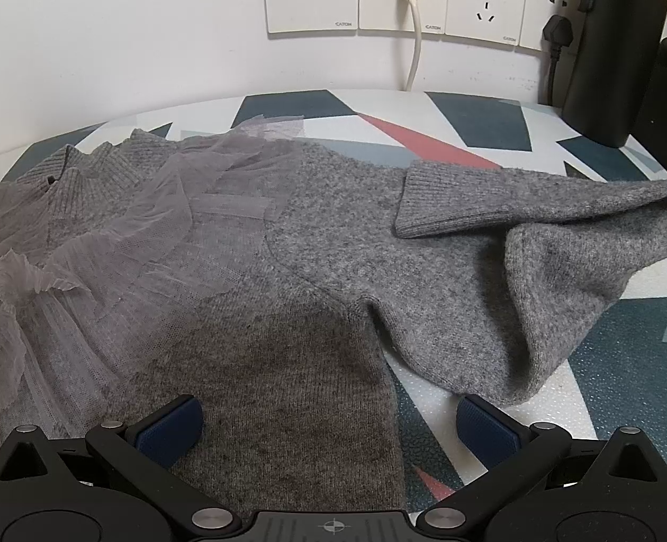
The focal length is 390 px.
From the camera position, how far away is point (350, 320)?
0.17 metres

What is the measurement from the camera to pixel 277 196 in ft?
0.75

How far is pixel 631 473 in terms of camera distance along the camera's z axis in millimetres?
60

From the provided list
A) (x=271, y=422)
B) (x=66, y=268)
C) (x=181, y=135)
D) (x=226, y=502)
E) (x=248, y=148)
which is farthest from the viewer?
(x=181, y=135)

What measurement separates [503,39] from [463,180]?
23.7 centimetres

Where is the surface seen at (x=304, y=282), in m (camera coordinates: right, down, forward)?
(-0.014, 0.006, 0.185)

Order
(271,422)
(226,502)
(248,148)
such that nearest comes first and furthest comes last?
1. (226,502)
2. (271,422)
3. (248,148)

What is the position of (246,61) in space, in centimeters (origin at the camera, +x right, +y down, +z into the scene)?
(-8.6, -21.4, 35.4)

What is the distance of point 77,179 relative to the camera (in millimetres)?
249

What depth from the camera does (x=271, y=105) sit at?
0.35 meters

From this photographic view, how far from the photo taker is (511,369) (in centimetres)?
15.3

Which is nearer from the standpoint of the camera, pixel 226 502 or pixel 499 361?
pixel 226 502

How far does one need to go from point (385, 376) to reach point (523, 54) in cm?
39.6

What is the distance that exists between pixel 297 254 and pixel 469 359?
9.7 cm

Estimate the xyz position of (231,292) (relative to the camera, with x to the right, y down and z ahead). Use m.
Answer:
(-0.048, 0.010, 0.183)

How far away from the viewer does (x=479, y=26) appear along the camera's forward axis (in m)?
0.33

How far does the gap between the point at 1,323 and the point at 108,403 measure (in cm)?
9.5

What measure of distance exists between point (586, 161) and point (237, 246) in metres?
0.31

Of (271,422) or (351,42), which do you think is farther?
(351,42)

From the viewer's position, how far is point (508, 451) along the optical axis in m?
0.09

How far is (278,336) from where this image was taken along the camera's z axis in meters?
0.17

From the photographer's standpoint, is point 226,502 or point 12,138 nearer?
point 226,502

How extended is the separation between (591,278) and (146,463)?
7.25 inches
